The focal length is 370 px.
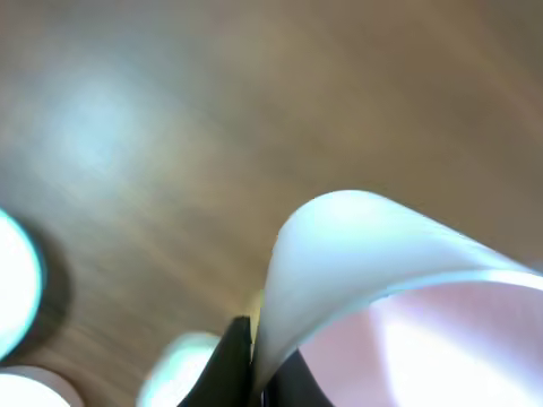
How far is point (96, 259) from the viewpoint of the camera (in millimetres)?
292

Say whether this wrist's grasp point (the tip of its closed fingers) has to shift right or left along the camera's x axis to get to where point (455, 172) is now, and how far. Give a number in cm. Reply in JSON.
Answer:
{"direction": "right", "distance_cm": 18.9}

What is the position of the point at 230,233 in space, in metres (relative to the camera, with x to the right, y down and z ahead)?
(-0.036, 0.026, 0.319)

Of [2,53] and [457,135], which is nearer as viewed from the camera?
[2,53]

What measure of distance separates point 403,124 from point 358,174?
0.07 meters

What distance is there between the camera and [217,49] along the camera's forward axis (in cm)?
32.4

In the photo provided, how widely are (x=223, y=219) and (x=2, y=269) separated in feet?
0.57

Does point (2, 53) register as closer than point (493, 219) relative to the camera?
Yes

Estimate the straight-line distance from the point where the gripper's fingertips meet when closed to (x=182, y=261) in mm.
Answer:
225

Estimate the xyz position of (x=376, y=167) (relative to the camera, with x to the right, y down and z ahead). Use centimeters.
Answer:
(10.0, -3.4, 35.4)

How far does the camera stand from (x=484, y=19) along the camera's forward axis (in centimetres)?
38.7

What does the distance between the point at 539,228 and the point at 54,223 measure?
0.47 meters

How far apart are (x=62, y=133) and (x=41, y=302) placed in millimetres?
135

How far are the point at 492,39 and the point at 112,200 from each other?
412mm

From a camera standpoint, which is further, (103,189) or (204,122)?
(204,122)

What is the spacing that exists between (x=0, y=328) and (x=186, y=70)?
0.25 metres

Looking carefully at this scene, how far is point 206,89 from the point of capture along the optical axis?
320 mm

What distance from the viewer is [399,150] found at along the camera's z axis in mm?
361

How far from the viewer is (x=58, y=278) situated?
0.28m

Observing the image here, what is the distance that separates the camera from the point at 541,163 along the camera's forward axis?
0.40m

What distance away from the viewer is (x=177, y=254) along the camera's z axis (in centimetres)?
30.7

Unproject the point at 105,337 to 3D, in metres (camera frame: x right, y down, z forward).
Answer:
(-0.134, 0.108, 0.291)

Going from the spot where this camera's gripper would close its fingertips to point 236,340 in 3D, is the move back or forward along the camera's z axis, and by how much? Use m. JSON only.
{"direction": "back", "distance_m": 0.017}

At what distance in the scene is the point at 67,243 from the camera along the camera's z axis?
0.944 ft

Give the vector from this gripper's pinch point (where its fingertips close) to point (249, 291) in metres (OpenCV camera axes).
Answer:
(-0.016, 0.042, 0.225)
